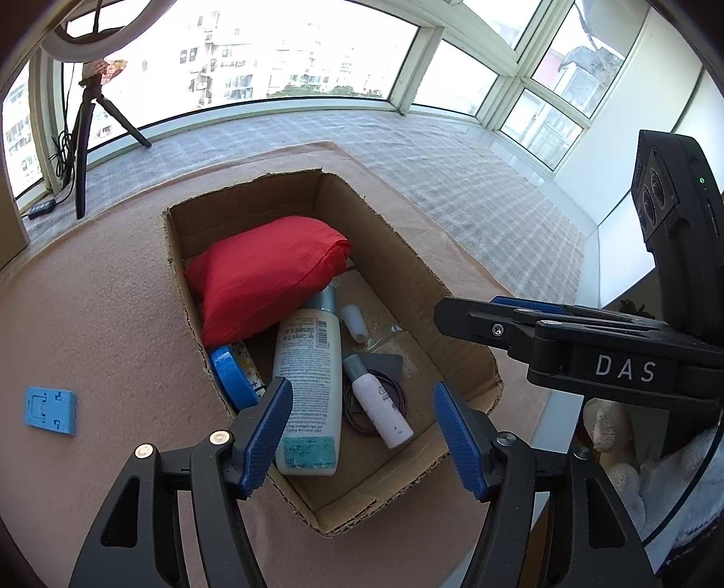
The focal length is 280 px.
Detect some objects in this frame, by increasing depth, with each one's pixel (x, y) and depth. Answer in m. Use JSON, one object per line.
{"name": "blue tape roll", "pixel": [235, 384], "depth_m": 0.127}
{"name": "red fabric pouch", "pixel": [245, 283], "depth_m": 0.158}
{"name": "small white bottle", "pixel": [392, 426], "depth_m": 0.171}
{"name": "white lotion bottle", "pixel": [308, 353], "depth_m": 0.177}
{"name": "brown cable", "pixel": [395, 391], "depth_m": 0.204}
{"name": "white plastic cap", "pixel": [351, 315], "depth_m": 0.226}
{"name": "cardboard box", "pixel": [397, 294], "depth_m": 0.244}

